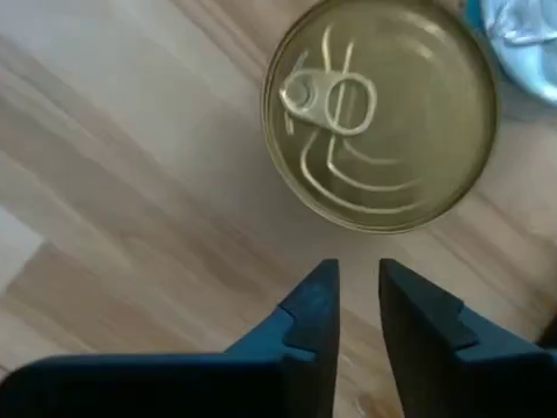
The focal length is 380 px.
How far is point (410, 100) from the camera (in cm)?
13.7
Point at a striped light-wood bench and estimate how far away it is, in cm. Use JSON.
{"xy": [91, 174], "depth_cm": 15.2}
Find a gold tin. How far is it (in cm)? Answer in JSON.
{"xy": [382, 107], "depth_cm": 13.6}
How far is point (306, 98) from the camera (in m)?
0.132
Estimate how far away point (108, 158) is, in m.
0.152
